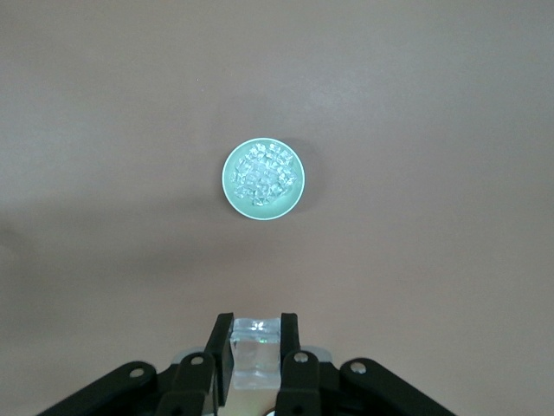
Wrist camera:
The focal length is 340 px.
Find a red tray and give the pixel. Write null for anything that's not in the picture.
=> null
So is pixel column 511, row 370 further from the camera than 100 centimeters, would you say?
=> no
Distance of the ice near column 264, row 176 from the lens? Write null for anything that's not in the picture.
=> 57.2 centimeters
